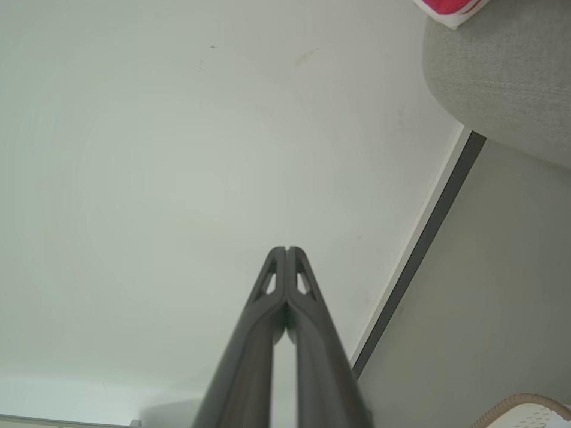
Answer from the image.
Prompt: In terms of distance from the camera, does pixel (x=59, y=406) exceed pixel (x=384, y=24)? Write 1 for yes and 0 for no.
Response: 1

Prompt: Identify whichever of pixel (x=435, y=185) and pixel (x=404, y=17) lies farther from the camera.
Response: Pixel (x=435, y=185).

Prompt: Quick one: depth of pixel (x=536, y=87)? Measure in m.
Response: 0.199 m.

Prompt: Which sits closer to the camera, pixel (x=483, y=72) or pixel (x=253, y=78), in this frame?
Response: Pixel (x=483, y=72).

